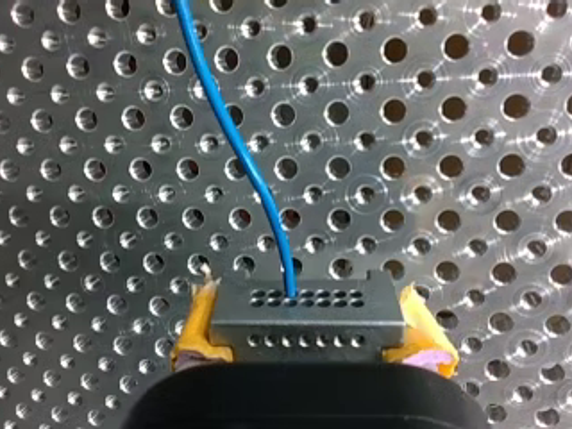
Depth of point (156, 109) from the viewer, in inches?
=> About 8 in.
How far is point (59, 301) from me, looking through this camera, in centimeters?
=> About 24 cm.
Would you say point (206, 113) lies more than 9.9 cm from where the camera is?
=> Yep.
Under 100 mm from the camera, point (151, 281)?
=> Nope.
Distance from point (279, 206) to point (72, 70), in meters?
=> About 0.10 m.
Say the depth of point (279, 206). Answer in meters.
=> About 0.21 m.
